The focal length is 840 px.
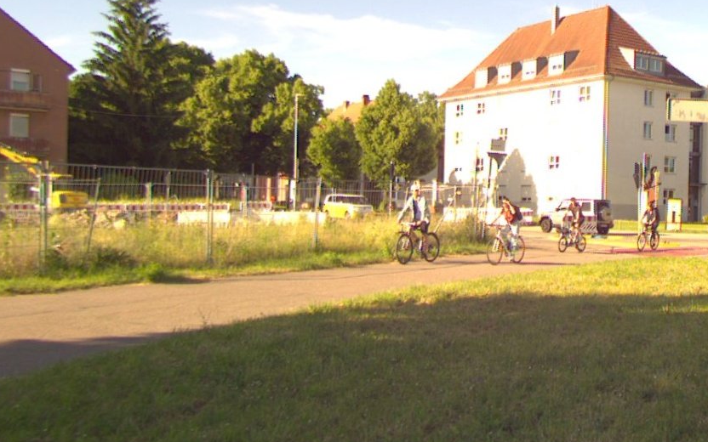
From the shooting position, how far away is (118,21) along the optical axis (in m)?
70.1

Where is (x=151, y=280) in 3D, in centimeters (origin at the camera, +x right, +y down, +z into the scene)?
(-326, 96, 1485)

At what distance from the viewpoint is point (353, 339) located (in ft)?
28.3

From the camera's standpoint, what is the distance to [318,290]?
1424cm

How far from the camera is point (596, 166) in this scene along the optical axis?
6632 cm

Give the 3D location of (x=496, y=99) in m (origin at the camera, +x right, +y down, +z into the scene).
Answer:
(13.51, -11.12, 78.48)

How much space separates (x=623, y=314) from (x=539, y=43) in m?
70.7

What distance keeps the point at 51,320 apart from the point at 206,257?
686cm

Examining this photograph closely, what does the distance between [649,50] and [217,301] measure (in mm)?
63085

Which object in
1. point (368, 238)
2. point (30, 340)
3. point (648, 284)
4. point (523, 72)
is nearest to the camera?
point (30, 340)

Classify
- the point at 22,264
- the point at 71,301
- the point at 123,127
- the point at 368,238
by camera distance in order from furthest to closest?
the point at 123,127, the point at 368,238, the point at 22,264, the point at 71,301

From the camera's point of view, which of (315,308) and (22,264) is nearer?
(315,308)

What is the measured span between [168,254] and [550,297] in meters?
8.10

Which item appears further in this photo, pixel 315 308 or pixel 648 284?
pixel 648 284

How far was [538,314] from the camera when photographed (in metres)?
10.7

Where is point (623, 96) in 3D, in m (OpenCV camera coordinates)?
(22.01, -9.80, 66.44)

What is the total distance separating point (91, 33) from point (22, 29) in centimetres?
1368

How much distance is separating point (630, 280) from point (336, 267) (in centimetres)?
644

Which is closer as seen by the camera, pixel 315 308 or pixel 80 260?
pixel 315 308

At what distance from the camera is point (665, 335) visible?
27.8ft

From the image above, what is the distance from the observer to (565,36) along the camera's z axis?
74410 mm

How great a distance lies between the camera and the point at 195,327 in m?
10.2

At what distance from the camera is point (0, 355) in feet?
28.4
